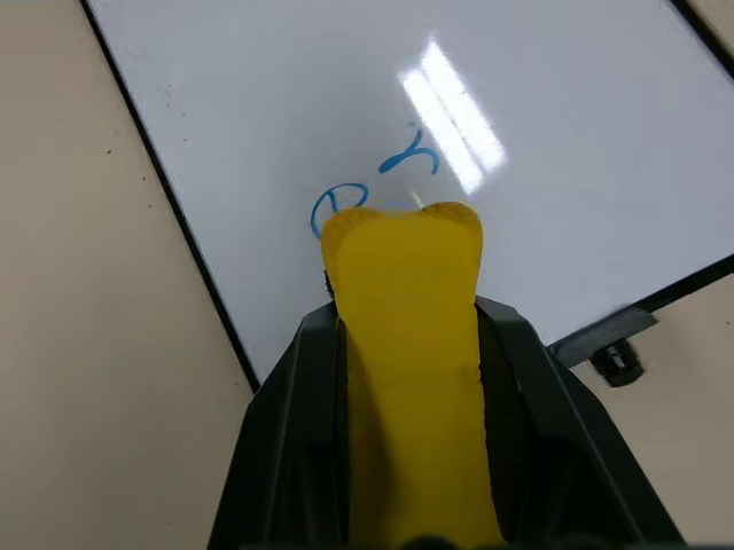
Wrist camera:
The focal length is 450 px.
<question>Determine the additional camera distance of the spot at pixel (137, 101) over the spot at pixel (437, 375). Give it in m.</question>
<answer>0.128 metres</answer>
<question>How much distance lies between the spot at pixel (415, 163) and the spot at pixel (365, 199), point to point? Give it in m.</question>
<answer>0.024 metres</answer>
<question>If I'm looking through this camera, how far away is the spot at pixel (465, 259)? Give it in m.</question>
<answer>0.086 metres</answer>
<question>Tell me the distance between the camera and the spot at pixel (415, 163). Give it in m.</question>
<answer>0.175 metres</answer>
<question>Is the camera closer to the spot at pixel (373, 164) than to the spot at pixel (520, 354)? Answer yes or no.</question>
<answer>no</answer>
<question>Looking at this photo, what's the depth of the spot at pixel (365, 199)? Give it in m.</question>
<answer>0.179 metres</answer>
